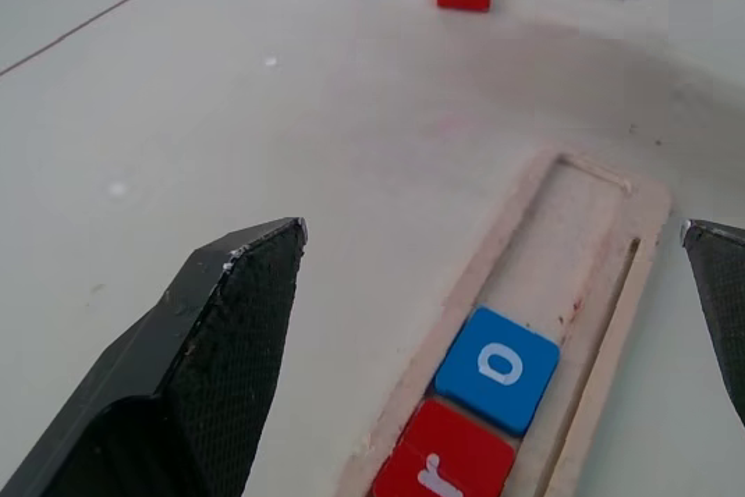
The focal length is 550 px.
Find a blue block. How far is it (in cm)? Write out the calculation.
Location: (496, 369)
Endpoints: (452, 347), (542, 393)
Apparent size = sqrt((542 - 452)^2 + (393 - 347)^2) = 101 px
Actual size: about 3.1 cm
Distance from the camera = focal length * actual size / apparent size = 550 * 3.1 / 101 = 16.9 cm
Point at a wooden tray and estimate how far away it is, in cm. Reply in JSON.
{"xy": [561, 263], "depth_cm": 20.5}
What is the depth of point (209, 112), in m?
0.240
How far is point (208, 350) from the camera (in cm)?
6.6
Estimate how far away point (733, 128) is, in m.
0.260
